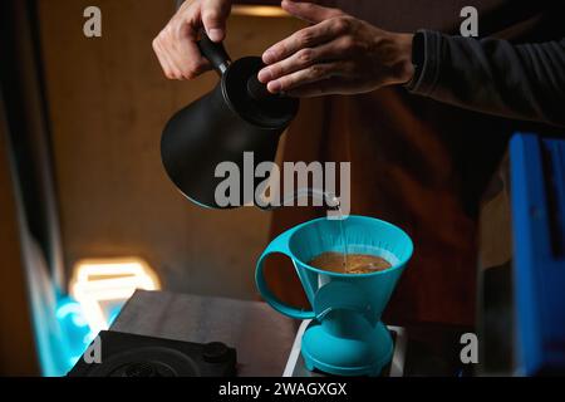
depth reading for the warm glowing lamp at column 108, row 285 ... 176.1 centimeters.
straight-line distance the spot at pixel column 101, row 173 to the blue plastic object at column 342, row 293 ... 88.9 centimeters.
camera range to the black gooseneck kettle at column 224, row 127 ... 93.4 centimeters.
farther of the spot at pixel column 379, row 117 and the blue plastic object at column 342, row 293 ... The spot at pixel column 379, row 117.
